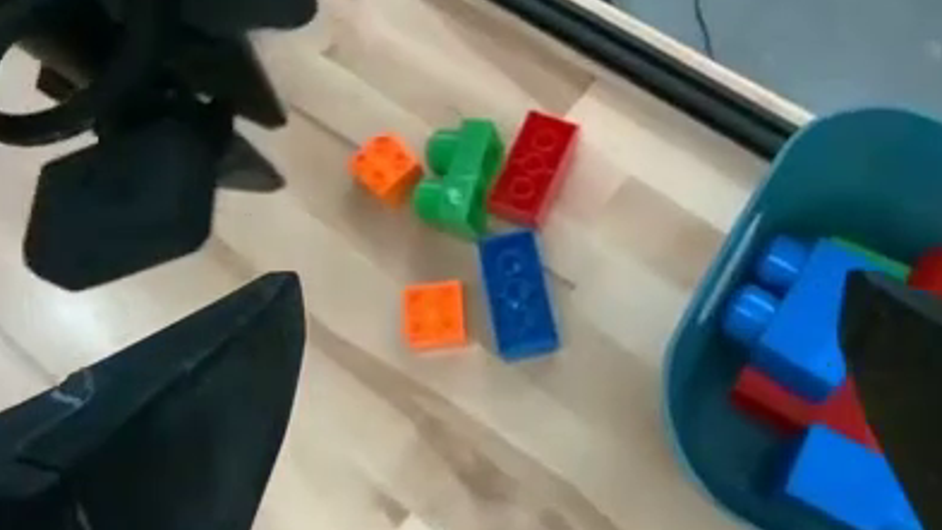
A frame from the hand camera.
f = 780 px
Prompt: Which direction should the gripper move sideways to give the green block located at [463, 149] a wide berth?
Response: right

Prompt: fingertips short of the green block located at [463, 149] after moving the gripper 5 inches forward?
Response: Yes.

